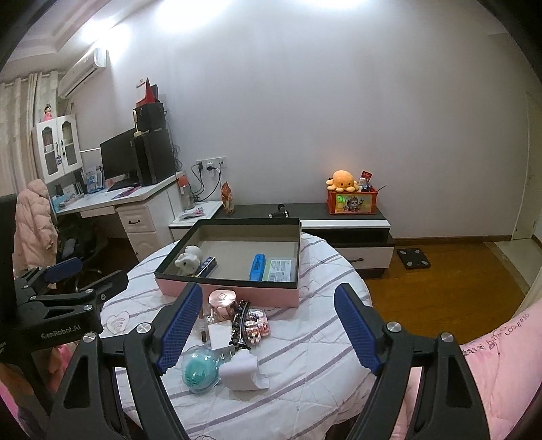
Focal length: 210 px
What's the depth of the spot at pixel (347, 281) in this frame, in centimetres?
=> 38.1 centimetres.
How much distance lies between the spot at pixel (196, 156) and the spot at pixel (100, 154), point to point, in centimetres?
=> 124.6 centimetres.
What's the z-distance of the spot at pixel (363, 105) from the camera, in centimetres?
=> 113.6 centimetres.
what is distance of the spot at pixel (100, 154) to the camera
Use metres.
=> 1.570 metres.
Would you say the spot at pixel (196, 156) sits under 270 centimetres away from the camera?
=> Yes.
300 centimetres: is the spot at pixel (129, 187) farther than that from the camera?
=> No.
